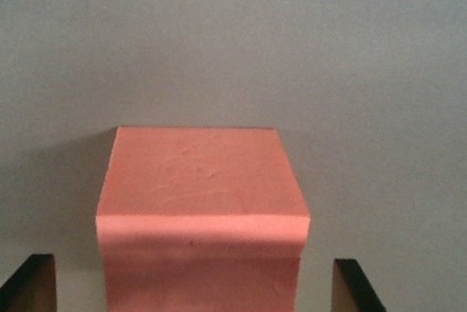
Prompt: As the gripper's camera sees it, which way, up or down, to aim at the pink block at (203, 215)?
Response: up

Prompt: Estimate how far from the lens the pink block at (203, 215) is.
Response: ~13.3 cm

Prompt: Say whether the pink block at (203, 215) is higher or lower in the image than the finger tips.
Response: higher

